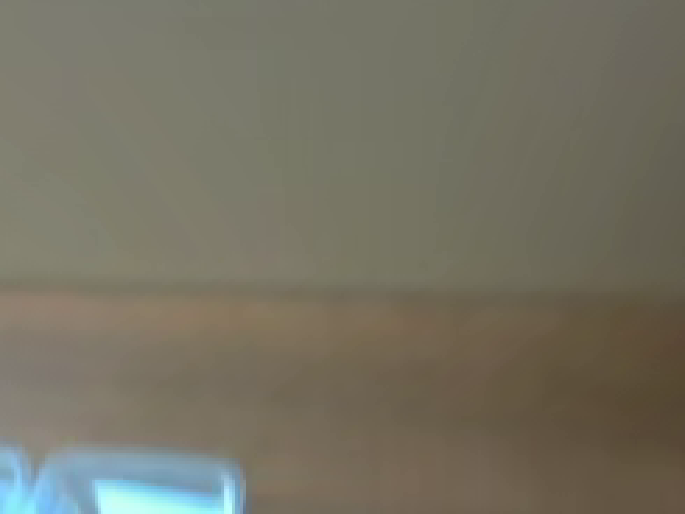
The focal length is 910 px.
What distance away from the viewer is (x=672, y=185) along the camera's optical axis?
2.142 ft

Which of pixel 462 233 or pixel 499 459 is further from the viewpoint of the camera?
pixel 462 233

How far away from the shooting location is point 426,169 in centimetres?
66.1

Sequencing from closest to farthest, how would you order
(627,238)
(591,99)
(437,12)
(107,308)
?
(437,12) < (591,99) < (627,238) < (107,308)

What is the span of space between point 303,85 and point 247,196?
117mm

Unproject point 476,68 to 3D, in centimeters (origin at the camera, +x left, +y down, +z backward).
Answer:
(-8.5, -12.3, -59.4)

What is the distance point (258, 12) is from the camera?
57.7 centimetres

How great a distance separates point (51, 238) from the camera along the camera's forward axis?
753mm

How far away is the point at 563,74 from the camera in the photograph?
591 millimetres

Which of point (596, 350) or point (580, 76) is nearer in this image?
point (580, 76)

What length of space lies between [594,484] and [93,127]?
0.432 meters

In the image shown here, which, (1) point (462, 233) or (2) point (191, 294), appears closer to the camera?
(1) point (462, 233)

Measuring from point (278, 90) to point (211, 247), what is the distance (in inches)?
6.85

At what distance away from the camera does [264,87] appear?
2.034ft

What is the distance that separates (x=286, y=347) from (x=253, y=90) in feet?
0.713

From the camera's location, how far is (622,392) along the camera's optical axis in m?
0.681

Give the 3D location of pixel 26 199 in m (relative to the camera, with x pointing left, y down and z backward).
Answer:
(0.260, -0.047, -0.722)

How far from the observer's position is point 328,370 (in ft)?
2.336

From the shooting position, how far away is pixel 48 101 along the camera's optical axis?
64.5 cm

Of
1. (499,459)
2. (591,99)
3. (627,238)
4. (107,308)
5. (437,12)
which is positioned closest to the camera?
(437,12)

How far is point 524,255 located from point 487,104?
14.8cm

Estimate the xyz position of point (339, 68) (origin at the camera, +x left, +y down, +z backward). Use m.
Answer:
(0.003, -0.126, -0.603)

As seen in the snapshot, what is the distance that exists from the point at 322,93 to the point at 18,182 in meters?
0.269
